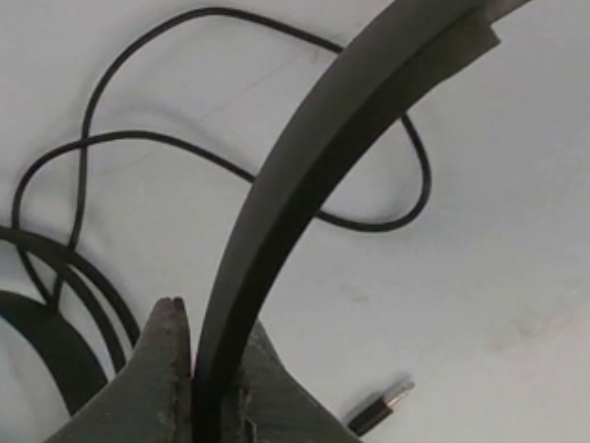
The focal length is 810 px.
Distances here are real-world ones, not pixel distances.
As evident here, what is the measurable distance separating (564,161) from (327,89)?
0.258 metres

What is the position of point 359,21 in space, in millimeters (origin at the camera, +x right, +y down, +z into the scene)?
(26, -85, 349)

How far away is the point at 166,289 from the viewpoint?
36.7 centimetres

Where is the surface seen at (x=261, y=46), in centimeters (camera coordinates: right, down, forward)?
(-1.6, -7.8, 35.9)

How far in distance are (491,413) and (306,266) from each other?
0.315 feet

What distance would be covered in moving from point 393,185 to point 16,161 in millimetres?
182

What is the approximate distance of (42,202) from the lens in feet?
1.251

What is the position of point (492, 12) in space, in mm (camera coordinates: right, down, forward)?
(20, -21, 83)

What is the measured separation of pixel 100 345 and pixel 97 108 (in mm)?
112

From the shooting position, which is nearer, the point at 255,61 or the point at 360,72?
the point at 360,72

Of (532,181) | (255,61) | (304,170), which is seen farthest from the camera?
(255,61)

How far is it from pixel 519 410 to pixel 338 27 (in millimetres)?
175

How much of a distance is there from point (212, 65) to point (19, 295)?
0.464 ft

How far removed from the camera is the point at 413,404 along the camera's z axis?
0.343m

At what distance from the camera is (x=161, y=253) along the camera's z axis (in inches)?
14.48

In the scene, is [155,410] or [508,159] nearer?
[155,410]

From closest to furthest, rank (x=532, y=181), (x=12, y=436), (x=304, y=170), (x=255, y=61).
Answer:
(x=304, y=170), (x=532, y=181), (x=255, y=61), (x=12, y=436)

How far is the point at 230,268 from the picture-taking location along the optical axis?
9.9 cm

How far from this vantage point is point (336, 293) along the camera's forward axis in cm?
35.0

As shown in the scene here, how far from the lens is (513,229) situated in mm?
335

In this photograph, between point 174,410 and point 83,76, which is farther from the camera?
point 83,76

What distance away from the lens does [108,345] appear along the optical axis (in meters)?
0.371

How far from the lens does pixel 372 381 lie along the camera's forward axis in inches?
13.66
